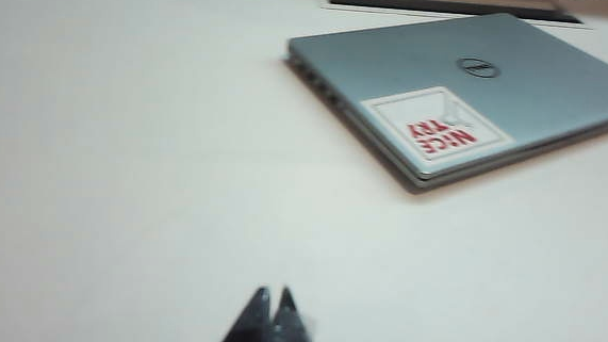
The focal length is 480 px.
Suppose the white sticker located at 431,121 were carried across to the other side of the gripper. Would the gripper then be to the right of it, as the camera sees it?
yes
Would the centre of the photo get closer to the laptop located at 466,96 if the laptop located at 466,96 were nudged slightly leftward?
yes
